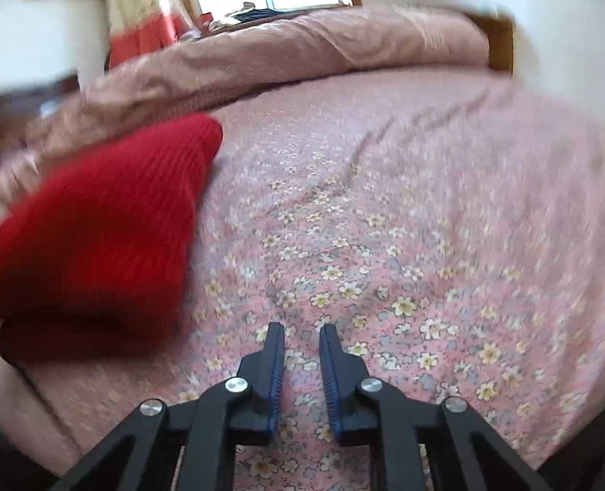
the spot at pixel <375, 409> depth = 6.8 cm
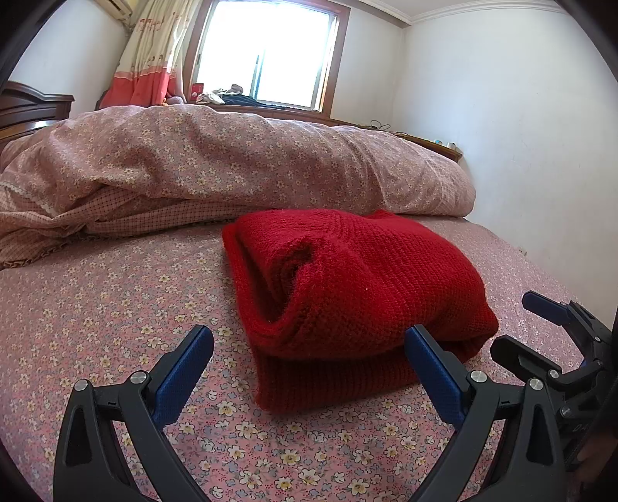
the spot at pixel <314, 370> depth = 14.0 cm
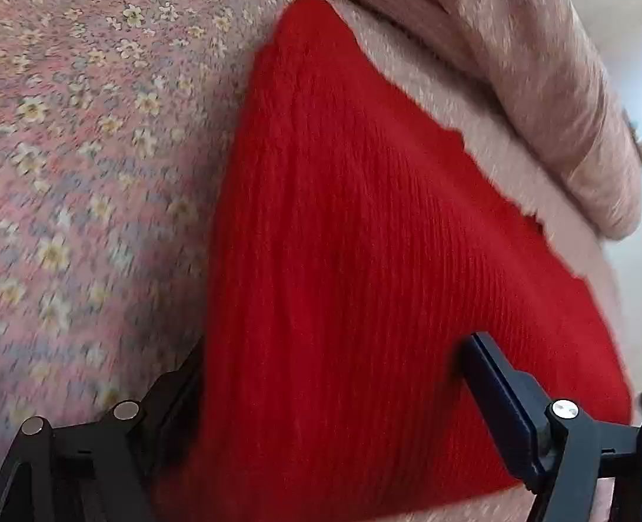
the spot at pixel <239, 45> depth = 15.4 cm
